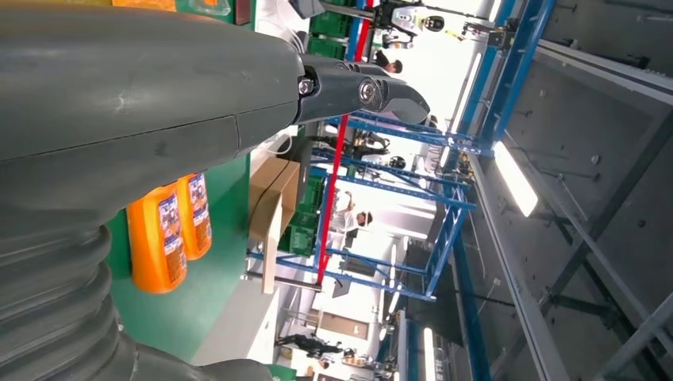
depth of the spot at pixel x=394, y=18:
305 centimeters.
